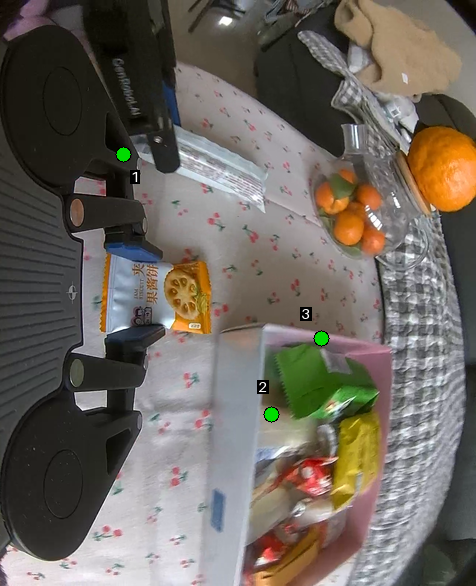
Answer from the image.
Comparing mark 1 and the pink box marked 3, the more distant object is the pink box marked 3.
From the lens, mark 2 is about 17.4 cm away.
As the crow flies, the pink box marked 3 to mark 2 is 6.3 cm.
